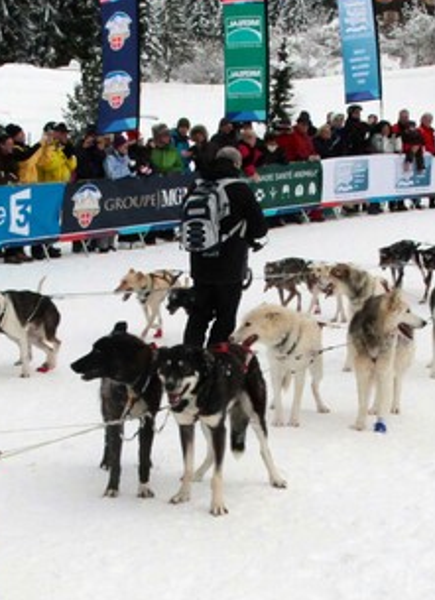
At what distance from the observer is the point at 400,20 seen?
72.4 meters

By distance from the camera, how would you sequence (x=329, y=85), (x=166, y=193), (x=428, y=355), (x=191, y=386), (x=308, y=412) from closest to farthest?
(x=191, y=386) < (x=308, y=412) < (x=428, y=355) < (x=166, y=193) < (x=329, y=85)

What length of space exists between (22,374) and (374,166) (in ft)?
39.6

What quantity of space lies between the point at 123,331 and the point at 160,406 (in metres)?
0.48

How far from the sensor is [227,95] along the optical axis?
18953 mm

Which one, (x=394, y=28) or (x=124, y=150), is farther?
(x=394, y=28)

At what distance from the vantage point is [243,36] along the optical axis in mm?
18726

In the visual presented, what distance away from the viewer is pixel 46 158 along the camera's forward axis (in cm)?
1506

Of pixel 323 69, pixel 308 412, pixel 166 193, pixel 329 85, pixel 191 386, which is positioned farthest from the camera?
pixel 323 69

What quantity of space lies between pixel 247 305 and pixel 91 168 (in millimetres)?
4988

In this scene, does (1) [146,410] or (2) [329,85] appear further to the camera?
(2) [329,85]

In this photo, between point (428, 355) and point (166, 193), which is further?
point (166, 193)

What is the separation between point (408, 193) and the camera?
20.2m

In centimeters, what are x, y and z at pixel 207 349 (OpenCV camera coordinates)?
(-6, 28, 597)

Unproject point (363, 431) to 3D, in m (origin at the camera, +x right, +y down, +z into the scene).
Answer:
(1.02, 0.92, 7.34)

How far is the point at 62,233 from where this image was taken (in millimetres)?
14773

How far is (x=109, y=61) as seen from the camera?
17383 millimetres

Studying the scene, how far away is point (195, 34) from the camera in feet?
205

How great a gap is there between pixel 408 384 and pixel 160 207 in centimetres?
807

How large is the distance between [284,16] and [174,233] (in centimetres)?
6573

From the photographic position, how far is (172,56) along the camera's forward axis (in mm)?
56066

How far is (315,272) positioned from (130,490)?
4.97m

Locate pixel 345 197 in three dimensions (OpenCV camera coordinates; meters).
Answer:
(2.27, -1.79, 19.19)
